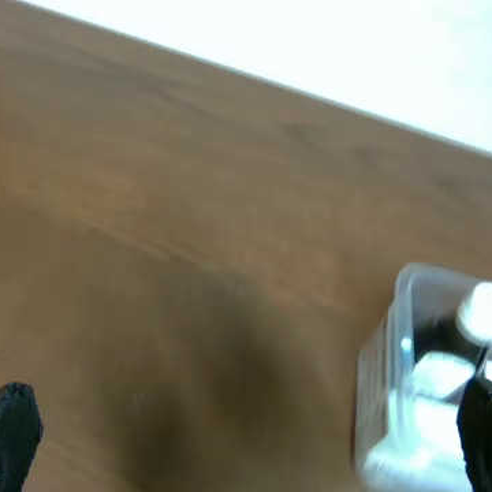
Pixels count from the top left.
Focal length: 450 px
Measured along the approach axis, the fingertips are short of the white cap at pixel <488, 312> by 0.16 metres.
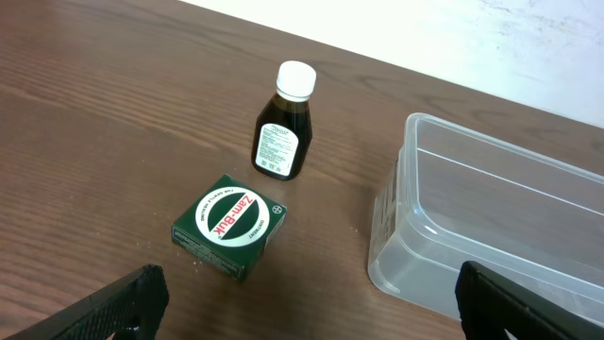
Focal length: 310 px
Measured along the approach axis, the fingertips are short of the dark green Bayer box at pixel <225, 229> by 0.12 metres.
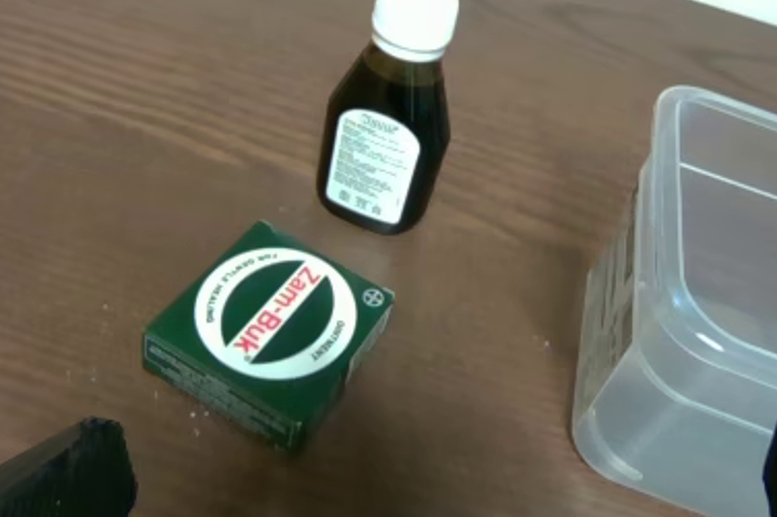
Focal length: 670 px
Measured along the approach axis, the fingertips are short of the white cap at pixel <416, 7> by 0.18 metres.
